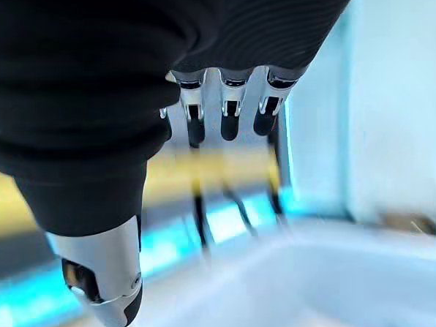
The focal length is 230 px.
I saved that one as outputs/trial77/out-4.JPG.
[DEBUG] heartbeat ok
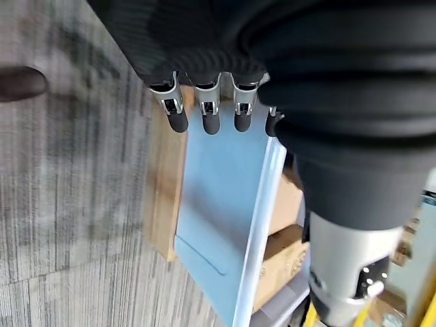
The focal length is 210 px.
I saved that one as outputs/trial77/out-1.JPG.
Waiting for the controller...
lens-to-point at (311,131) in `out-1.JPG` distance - 61 millimetres.
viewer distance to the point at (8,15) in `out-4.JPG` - 36 millimetres.
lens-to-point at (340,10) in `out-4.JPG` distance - 74 millimetres.
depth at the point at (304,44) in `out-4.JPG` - 82 millimetres.
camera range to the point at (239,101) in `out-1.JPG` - 147 millimetres.
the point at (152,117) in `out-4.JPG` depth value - 61 millimetres.
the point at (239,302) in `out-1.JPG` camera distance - 349 millimetres.
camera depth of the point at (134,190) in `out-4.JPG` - 68 millimetres.
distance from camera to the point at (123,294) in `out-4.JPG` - 83 millimetres.
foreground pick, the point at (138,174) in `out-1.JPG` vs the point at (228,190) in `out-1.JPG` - The point at (228,190) in `out-1.JPG`.
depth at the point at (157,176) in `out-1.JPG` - 584 millimetres.
